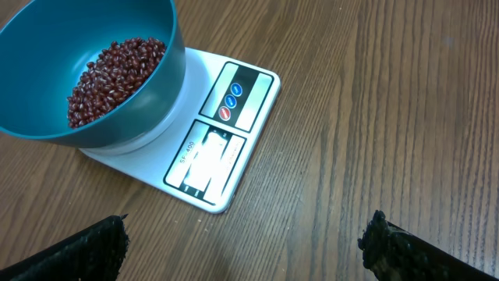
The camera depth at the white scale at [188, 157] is two hundred thirty-six millimetres.
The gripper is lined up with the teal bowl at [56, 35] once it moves one hundred ninety-one millimetres to the left and fifty-seven millimetres up.
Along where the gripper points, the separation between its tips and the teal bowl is one hundred ninety-seven millimetres.
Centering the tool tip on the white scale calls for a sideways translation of fifty-seven millimetres to the left.
